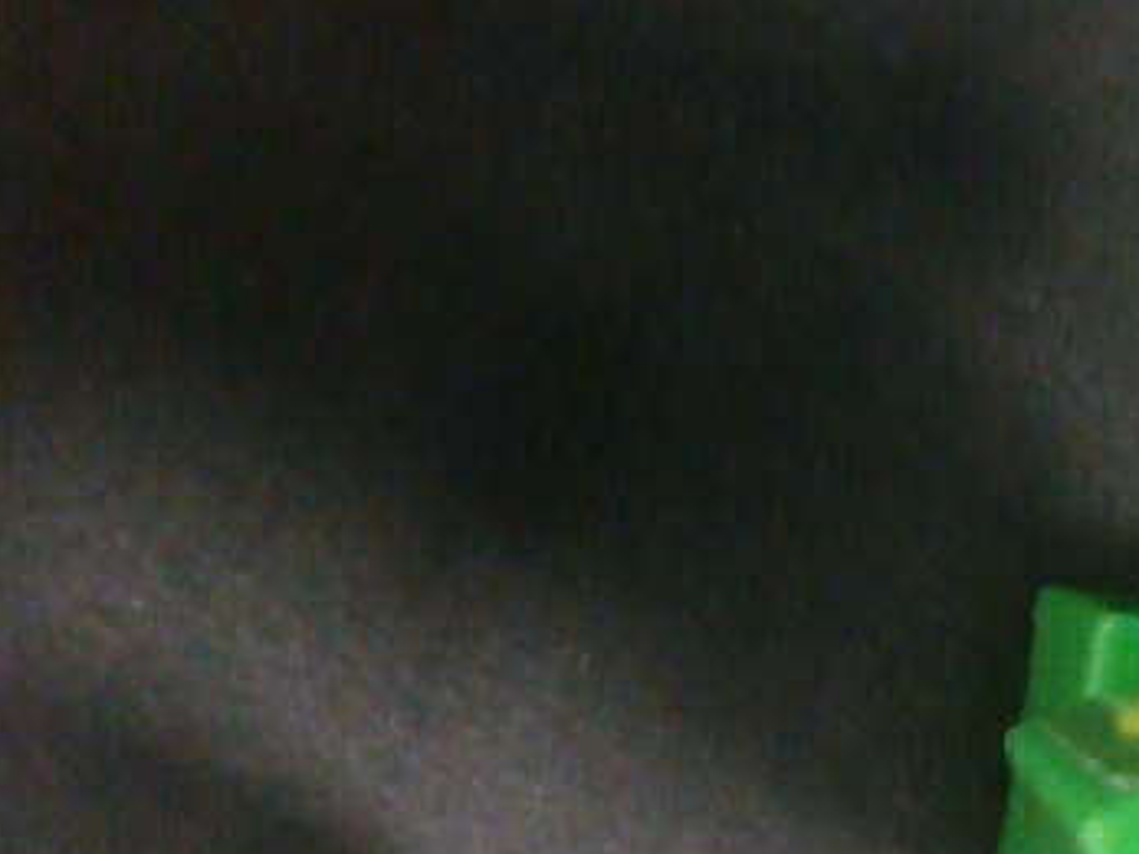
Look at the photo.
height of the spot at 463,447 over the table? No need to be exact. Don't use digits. Zero centimetres
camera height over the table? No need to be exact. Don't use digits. Nineteen centimetres
